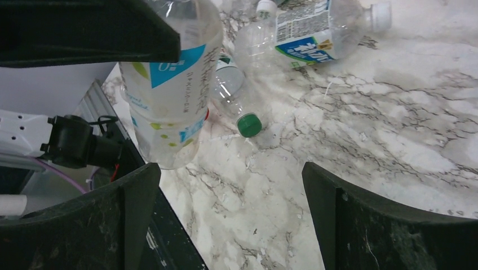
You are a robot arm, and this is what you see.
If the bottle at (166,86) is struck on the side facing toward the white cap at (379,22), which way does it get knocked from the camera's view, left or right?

left

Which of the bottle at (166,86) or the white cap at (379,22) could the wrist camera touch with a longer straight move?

the white cap

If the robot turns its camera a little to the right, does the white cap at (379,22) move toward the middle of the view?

yes

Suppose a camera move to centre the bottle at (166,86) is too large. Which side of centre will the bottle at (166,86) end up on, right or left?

right

